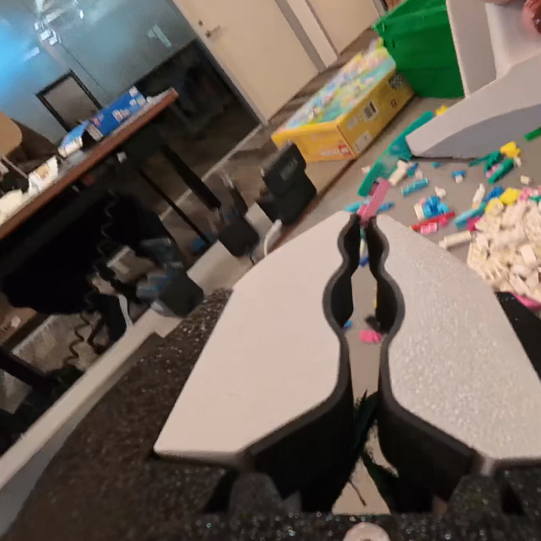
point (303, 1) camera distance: 4.28 metres
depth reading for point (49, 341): 3.33 metres
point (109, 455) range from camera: 0.07 metres
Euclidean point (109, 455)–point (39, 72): 4.09 metres
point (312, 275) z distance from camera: 0.10 metres
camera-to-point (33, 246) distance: 1.63 metres
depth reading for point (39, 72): 3.54 metres
